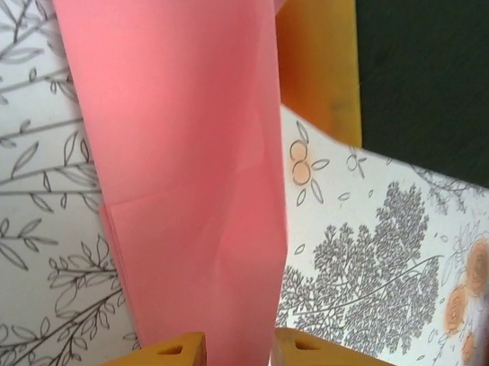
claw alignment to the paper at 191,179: Left 0.014m, up 0.038m
